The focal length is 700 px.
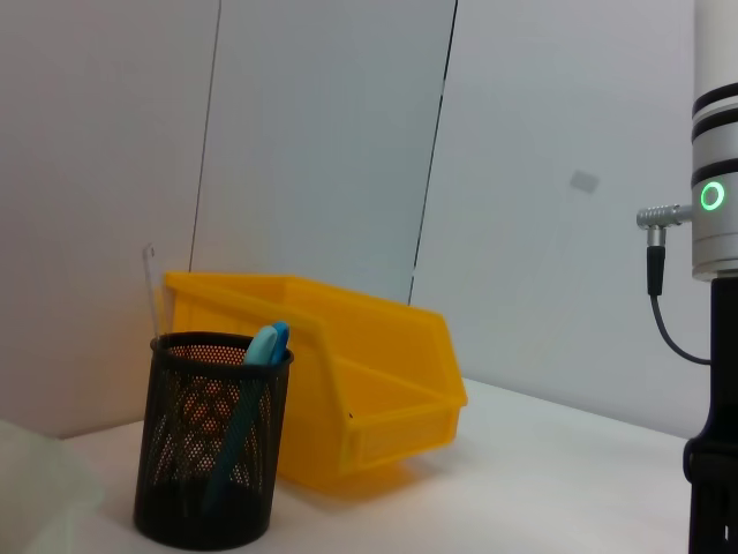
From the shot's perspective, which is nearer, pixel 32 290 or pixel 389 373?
pixel 32 290

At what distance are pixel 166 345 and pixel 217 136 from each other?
0.769 ft

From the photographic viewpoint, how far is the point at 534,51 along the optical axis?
0.848 meters

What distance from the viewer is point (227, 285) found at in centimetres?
61.4

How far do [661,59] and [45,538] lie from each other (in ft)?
2.490

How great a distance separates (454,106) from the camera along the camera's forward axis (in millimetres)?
900

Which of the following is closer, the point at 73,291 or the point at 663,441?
the point at 73,291

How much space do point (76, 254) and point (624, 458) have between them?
0.513 m

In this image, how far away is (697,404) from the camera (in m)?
0.777

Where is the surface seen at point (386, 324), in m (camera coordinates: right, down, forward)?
(0.021, 0.038, 0.586)

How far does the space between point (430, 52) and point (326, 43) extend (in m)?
0.213

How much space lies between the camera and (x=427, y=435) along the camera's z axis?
1.684 feet

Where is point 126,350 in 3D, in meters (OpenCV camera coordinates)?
(-0.185, 0.055, 0.555)

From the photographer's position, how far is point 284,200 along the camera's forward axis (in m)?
0.682

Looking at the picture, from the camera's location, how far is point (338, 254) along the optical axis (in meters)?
0.779

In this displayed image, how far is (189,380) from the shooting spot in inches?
14.81

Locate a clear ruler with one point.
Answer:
[151,290]

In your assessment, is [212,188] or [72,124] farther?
[212,188]
